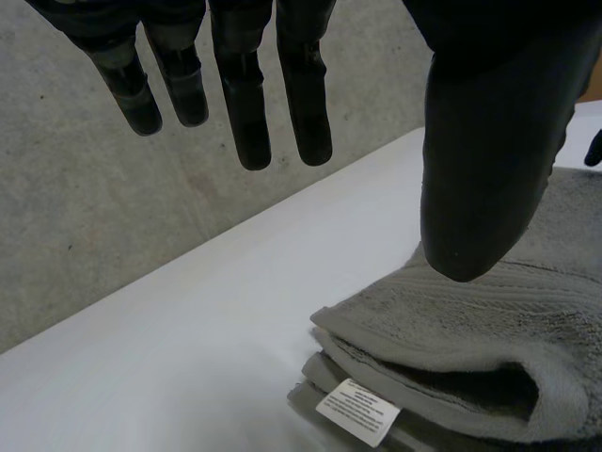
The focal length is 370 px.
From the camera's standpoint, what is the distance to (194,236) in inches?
27.45

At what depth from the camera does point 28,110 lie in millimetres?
540

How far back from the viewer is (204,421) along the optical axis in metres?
0.288

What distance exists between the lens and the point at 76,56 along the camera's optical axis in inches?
22.22

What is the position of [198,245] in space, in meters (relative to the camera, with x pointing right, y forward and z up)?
(-0.197, 0.702, -0.031)

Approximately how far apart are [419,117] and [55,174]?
0.857 metres

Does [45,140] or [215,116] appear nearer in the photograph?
[45,140]

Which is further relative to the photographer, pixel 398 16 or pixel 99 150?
pixel 398 16

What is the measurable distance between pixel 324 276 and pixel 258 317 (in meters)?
0.095

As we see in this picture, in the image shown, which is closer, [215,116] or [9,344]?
[9,344]

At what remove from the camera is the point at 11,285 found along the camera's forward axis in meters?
0.551

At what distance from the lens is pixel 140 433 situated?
0.298 meters

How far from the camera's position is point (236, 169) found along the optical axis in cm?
73.0

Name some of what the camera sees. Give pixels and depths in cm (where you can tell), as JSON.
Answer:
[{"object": "towel", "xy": [489, 348]}, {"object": "table", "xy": [188, 320], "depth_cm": 44.3}, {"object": "label", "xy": [357, 411]}]

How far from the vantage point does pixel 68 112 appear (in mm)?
566

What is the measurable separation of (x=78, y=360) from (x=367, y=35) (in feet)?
2.843

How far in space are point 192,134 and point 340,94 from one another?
366 mm

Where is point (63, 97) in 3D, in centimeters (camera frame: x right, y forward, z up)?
(-36.6, 56.1, 20.2)
